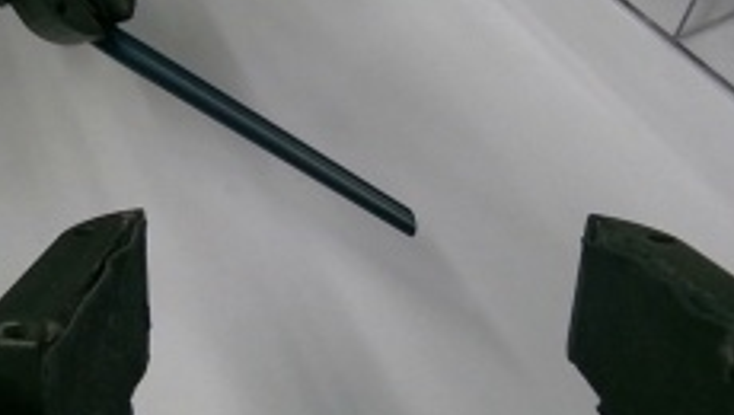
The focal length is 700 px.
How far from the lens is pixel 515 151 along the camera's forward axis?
0.742ft

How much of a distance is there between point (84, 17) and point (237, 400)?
0.342ft

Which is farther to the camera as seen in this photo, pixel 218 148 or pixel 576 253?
pixel 218 148

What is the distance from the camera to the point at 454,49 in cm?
25.2

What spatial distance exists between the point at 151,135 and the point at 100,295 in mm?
166

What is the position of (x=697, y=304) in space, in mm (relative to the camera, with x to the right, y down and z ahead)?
(35, 10, 78)

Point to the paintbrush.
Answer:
[256, 135]

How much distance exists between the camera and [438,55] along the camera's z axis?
0.251m

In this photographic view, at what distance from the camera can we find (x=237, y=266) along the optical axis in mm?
203

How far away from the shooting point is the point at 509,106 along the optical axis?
0.778ft

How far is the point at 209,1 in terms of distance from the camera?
27.0 centimetres

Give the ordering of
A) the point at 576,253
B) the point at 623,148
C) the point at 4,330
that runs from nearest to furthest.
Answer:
the point at 4,330 < the point at 576,253 < the point at 623,148

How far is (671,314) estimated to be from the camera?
0.266 feet

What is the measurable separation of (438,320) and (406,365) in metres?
0.016

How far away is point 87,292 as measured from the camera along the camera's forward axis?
0.073 metres

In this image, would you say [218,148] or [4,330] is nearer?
[4,330]

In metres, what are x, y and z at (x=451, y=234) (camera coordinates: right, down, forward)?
(0.024, 0.008, 0.209)

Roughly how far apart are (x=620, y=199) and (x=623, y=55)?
62 millimetres
